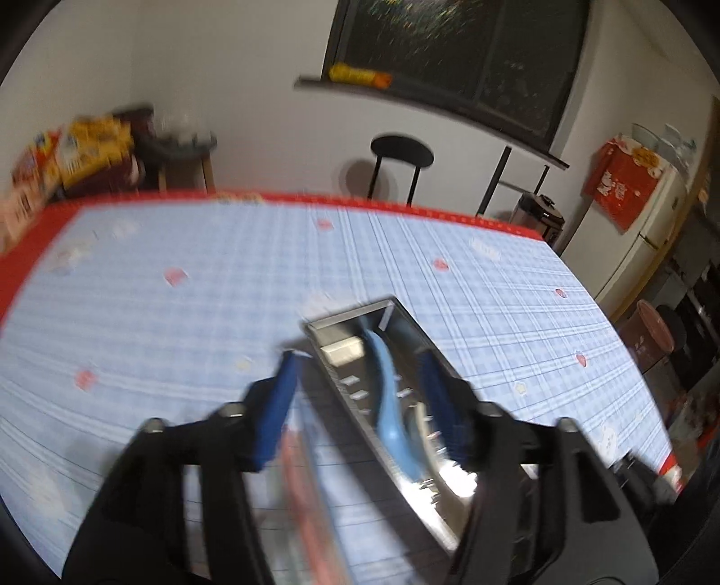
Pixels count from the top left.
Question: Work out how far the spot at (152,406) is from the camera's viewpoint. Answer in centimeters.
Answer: 16.6

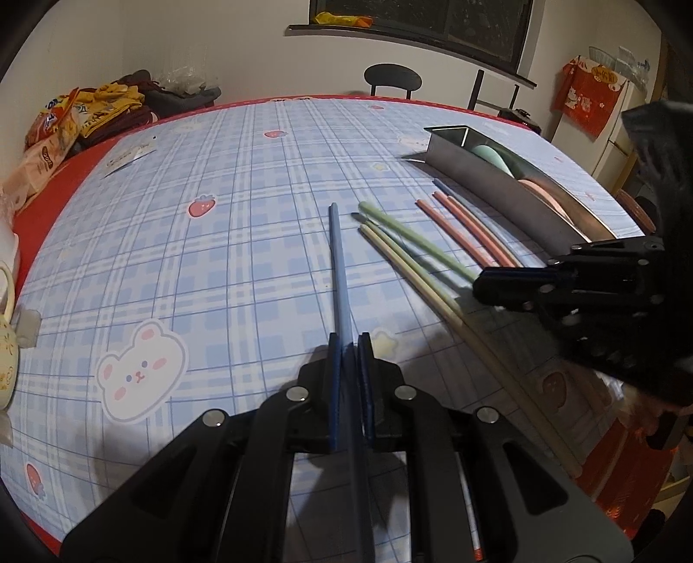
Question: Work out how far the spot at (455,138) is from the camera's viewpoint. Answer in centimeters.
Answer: 28.0

